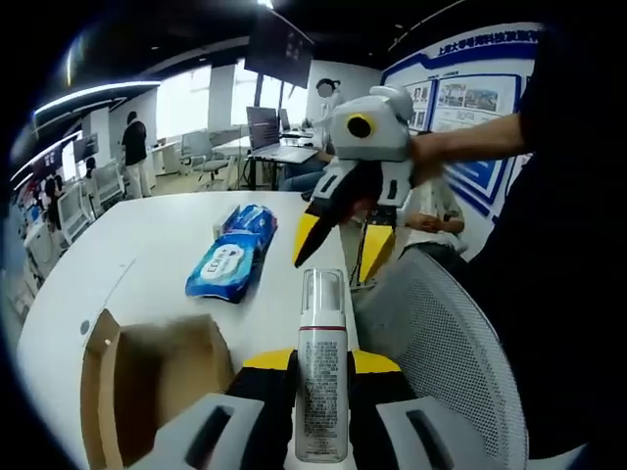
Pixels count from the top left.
If I'm looking through this camera, how far away is the point at (282, 347)? roughly 28.7 cm
The point at (299, 175) — depth? roughly 169.3 cm
Work out whether the point at (272, 152) or the point at (180, 303) is the more distant one. the point at (272, 152)
How do the point at (217, 266) and the point at (222, 211) compare, which is closer to the camera? the point at (217, 266)
how far apart the point at (222, 211) and the point at (272, 152) roughly 46.2 cm
How far away does the point at (212, 403) sit from the point where this was shot? roughly 4.9 cm
Checking: how far is the point at (282, 347) from the point at (212, 403)? roughly 25.5 cm
